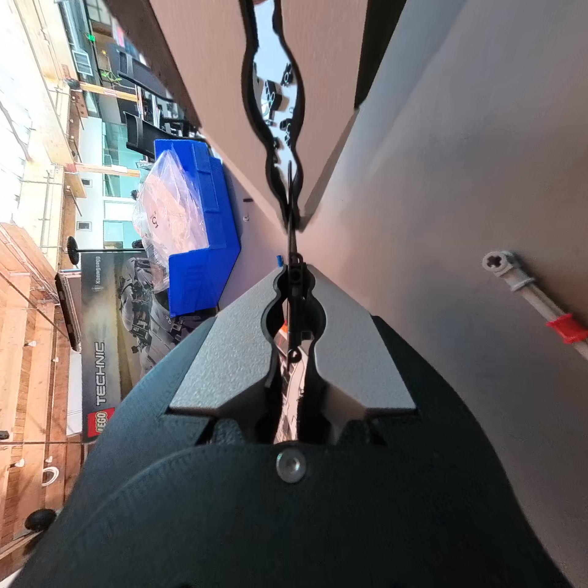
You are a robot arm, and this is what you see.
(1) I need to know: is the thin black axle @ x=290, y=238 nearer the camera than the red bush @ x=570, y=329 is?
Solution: No.
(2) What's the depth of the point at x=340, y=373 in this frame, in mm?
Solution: 72 mm, roughly.
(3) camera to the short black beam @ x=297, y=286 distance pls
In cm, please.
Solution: Roughly 12.3 cm.
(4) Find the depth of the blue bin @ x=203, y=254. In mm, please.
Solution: It's 354 mm away.
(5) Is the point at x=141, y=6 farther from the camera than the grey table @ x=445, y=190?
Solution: No.
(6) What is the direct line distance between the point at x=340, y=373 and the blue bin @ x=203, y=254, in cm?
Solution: It comes to 32.6 cm.
